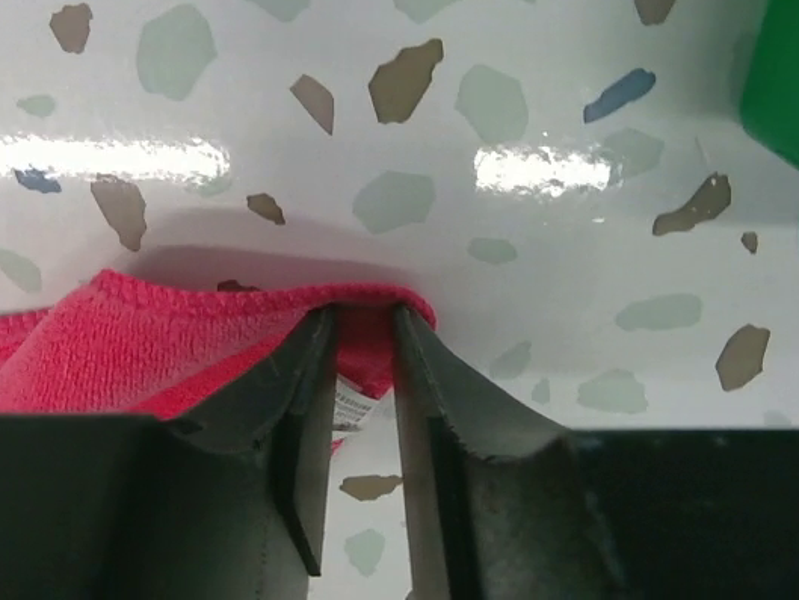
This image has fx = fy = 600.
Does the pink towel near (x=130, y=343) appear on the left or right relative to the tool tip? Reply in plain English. In the photo, the pink towel is found to the left of the gripper.
